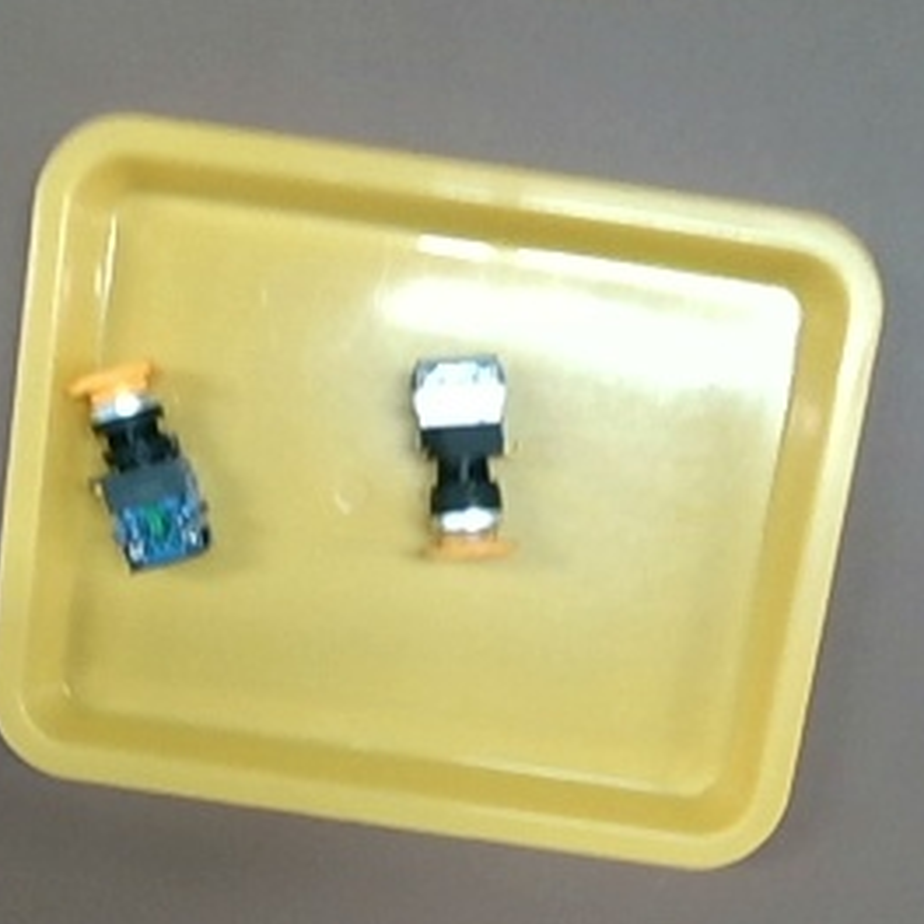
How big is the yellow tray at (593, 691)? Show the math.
Real size ≈ 32.8 cm
Edges: (16, 435), (834, 552)
Size in the image = √((834 − 16)² + (552 − 435)²) = 826 px
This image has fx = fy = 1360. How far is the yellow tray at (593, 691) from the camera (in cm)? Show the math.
Depth = focal length × real size ÷ size in the image = 1360 × 32.8 ÷ 826 = 54.0 cm
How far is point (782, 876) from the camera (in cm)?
58.6
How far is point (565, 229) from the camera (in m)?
0.535
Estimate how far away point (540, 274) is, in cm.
55.0
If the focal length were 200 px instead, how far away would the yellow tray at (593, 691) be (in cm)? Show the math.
Depth = focal length × real size ÷ size in the image = 200 × 32.8 ÷ 826 = 7.9 cm
